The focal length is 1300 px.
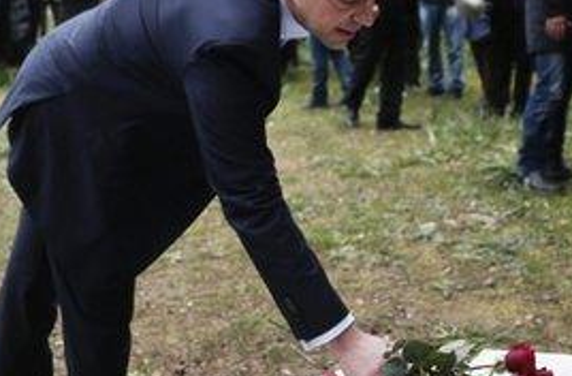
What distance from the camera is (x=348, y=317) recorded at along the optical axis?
3.09 meters

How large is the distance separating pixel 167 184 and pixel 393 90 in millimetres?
7199

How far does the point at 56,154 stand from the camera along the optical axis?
3.56m

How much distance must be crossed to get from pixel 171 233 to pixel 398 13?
731 centimetres

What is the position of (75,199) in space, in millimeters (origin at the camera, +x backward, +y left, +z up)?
(-3569, 565, -31)

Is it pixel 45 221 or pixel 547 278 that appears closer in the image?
pixel 45 221

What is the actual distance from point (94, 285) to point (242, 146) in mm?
789

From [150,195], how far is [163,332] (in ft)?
7.54

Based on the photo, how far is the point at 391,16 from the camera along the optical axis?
10.6m

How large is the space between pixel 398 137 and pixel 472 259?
3788mm

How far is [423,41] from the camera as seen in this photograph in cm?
1469

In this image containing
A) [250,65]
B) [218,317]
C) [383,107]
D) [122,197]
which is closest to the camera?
[250,65]

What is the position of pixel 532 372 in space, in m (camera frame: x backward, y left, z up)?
(-3.21, -0.61, -0.46)

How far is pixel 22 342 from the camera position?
4.17 metres

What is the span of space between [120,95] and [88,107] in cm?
11

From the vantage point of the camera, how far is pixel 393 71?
10.8m

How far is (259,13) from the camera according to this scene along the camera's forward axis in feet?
9.96

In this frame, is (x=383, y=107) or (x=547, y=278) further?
(x=383, y=107)

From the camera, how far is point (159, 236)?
3.67 m

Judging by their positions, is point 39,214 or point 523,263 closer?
point 39,214

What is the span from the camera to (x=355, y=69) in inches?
424

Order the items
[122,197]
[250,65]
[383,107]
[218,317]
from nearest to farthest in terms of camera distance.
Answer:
[250,65] → [122,197] → [218,317] → [383,107]

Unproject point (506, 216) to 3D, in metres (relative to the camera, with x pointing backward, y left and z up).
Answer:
(-7.27, -1.24, -0.16)
